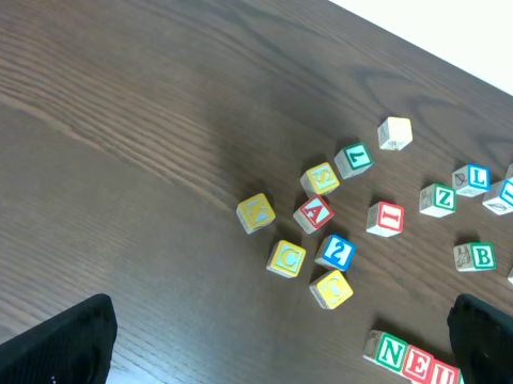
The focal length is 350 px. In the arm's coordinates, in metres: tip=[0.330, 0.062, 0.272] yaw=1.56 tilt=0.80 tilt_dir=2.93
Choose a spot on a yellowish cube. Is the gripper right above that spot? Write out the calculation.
Yellowish cube: at (257, 214)
Where the gripper would land: (219, 310)
Error right in the picture ≈ 0.030 m
Error up in the picture ≈ 0.095 m
Picture right, in the arm's axes = (cos(yaw), sin(yaw)) = (cos(1.56), sin(1.56)) = (0.011, 1.000)
Picture up, in the arm's axes = (-sin(yaw), cos(yaw)) = (-1.000, 0.011)
Move = error right × picture right + error up × picture up = 0.030 × (0.011, 1.000) + 0.095 × (-1.000, 0.011) = (-0.095, 0.031) m
Target = tip + move = (0.330, 0.062) + (-0.095, 0.031) = (0.235, 0.093) m
Length of the move = √((-0.095)² + 0.031²) = 0.100 m
Lined up (within 0.02 m)? 0.100 ≥ 0.02, so no
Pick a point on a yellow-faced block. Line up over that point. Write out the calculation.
Yellow-faced block: at (288, 257)
Where the gripper would land: (219, 310)
Error right in the picture ≈ 0.063 m
Error up in the picture ≈ 0.053 m
Picture right, in the arm's axes = (cos(yaw), sin(yaw)) = (cos(1.56), sin(1.56)) = (0.011, 1.000)
Picture up, in the arm's axes = (-sin(yaw), cos(yaw)) = (-1.000, 0.011)
Move = error right × picture right + error up × picture up = 0.063 × (0.011, 1.000) + 0.053 × (-1.000, 0.011) = (-0.052, 0.064) m
Target = tip + move = (0.330, 0.062) + (-0.052, 0.064) = (0.278, 0.126) m
Length of the move = √((-0.052)² + 0.064²) = 0.082 m
Lined up already (within 0.02 m)? 0.082 ≥ 0.02, so no
